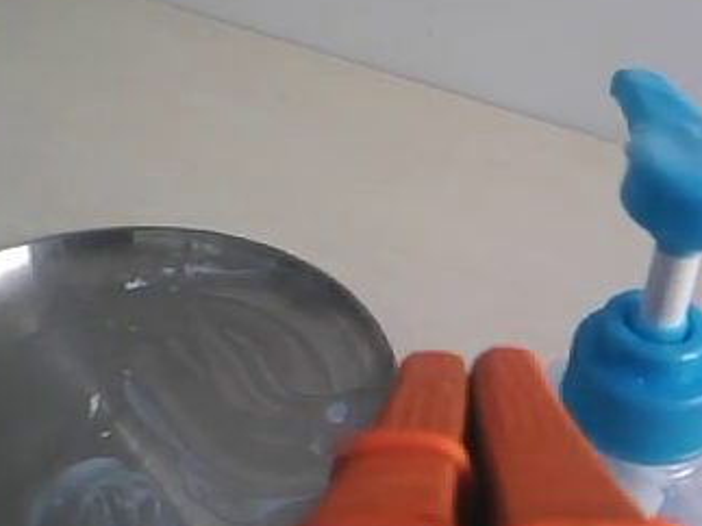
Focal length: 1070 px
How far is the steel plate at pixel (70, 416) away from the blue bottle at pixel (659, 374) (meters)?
~0.354m

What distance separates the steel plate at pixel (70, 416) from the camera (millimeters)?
~520mm

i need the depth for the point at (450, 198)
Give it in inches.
~27.1in

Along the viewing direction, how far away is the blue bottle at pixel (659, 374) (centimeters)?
~22.5cm

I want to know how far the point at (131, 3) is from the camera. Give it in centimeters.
~91.4cm

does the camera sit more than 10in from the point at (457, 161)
yes

